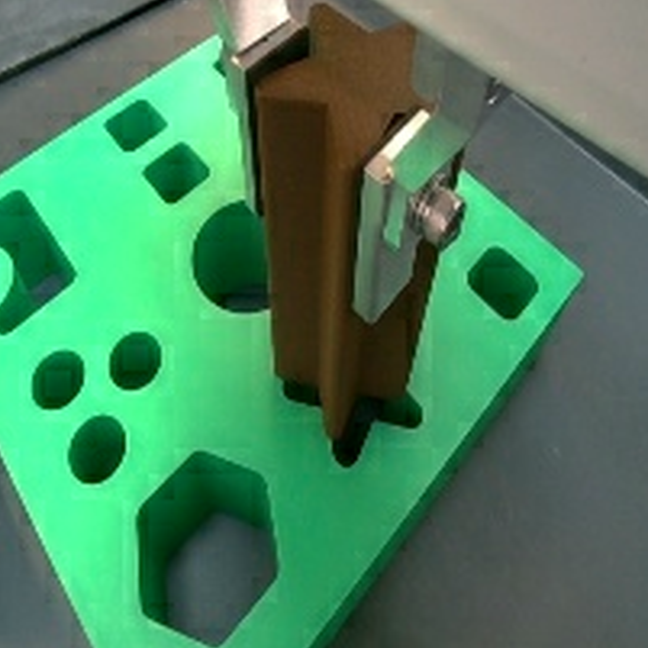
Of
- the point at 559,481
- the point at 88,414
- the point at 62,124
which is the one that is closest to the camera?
the point at 88,414

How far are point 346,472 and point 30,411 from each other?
0.126 m

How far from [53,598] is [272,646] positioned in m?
0.111

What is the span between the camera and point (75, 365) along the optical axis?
8.29 inches

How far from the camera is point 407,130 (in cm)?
11.2

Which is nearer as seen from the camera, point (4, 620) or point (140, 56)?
point (4, 620)

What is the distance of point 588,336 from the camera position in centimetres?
28.7

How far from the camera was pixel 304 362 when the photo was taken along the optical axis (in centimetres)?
17.4

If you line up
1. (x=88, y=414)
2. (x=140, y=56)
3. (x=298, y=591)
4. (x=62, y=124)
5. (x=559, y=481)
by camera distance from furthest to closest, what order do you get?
(x=140, y=56)
(x=62, y=124)
(x=559, y=481)
(x=88, y=414)
(x=298, y=591)

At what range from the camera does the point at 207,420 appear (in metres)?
0.196

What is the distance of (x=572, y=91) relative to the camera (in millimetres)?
72

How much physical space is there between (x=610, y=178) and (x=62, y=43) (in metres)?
0.401

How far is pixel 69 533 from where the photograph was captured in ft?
0.564

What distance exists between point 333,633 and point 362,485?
0.156ft

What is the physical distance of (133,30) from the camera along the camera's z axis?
0.396m

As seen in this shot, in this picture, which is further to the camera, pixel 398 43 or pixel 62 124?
pixel 62 124

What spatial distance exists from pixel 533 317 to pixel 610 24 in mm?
173

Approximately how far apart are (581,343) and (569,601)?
0.110m

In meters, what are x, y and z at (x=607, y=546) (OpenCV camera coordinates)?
(0.130, 0.077, 0.235)

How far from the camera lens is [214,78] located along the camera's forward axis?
0.960 feet

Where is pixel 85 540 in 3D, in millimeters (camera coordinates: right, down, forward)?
(-85, 58, 171)

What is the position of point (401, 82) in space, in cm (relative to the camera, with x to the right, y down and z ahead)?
(1.9, -4.6, 13.0)

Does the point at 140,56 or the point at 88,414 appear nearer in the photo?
the point at 88,414
